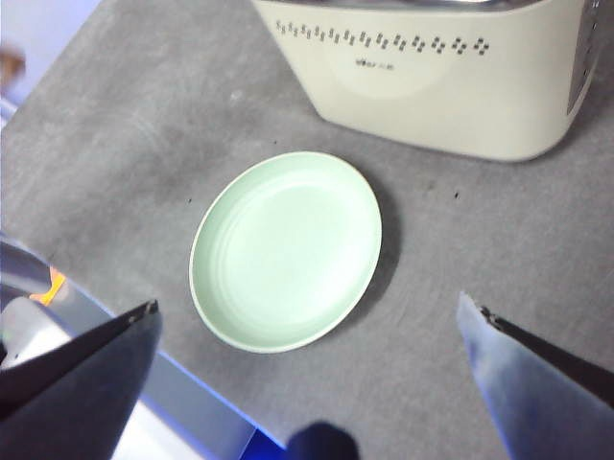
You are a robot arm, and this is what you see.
Any plate in view?
Answer: yes
What depth does the camera see the surface at (174,220) at? Report lengths in centimetres. Reply in plain English.
Answer: The range from the camera to the surface at (174,220) is 50.6 cm.
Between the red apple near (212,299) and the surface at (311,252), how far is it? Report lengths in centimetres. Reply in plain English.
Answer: The camera can't see the red apple from here.
Say whether the surface at (401,442) sits closer to the lens than the surface at (213,317) does.
Answer: yes
